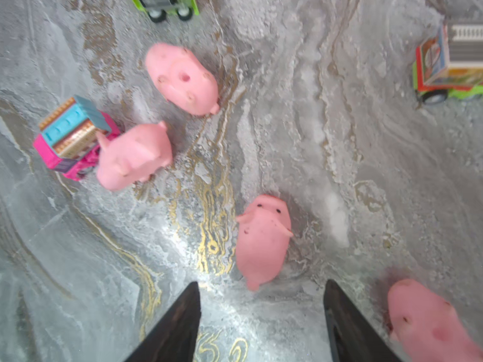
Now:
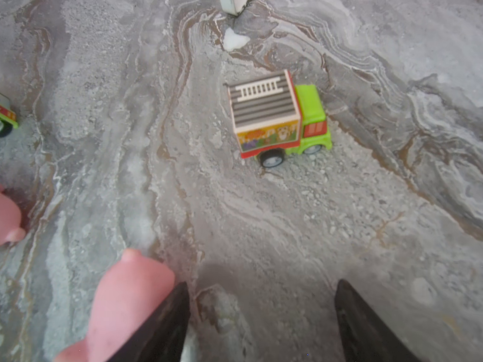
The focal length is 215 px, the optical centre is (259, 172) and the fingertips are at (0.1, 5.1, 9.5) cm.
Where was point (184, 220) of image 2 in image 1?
[348, 129]
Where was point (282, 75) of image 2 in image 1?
out of view
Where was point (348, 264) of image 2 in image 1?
[474, 190]
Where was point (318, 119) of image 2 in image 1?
out of view
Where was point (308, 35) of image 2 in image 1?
out of view
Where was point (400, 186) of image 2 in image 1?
out of view
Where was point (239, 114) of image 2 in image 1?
[453, 52]
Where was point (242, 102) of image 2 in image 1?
[457, 42]
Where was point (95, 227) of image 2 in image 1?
[275, 118]
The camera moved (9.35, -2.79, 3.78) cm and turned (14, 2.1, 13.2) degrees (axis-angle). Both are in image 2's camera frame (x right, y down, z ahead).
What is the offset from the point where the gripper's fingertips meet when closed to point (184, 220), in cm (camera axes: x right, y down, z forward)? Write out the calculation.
Same point in image 1: (348, 129)
Lens distortion: small
Without the rotation = (348, 129) rotated by (-14, -2.1, -13.2) degrees = (331, 164)
Parallax in x = 331 - 184 = 147 px
Pixels from centre = 331 - 259 = 72 px
Depth = (focal length * move right - pixels from centre * move ahead) / parallax = (215 * 9.35 - 72 * 3.78) / 147 = (2010.25 - 272.16) / 147 = 1738.09 / 147 = 11.8 cm
Right of the camera = (x - centre x) * depth / focal length = (184 - 259) * 11.8 / 215 = -4.1 cm
Down from the camera = (y - centre y) * depth / focal length = (220 - 172) * 11.8 / 215 = 2.6 cm
From the fingertips = (right, down, depth) - fingertips = (-4.1, 2.6, 11.8) - (0.1, 5.1, 9.5) = (-4.2, -2.5, 2.3) cm
Would closing now pinch that exact spot? no
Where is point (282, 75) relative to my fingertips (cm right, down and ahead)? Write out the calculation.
Same point in image 1: out of view, so can't triangulate
Depth by eye ~ 9.7 cm
Right of the camera ~ 1.0 cm
Down from the camera ~ -4.1 cm
From the fingertips = (right, down, depth) - fingertips = (1.0, -4.1, 9.7) - (0.1, 5.1, 9.5) = (0.9, -9.2, 0.2) cm
Would closing now pinch that exact spot? no
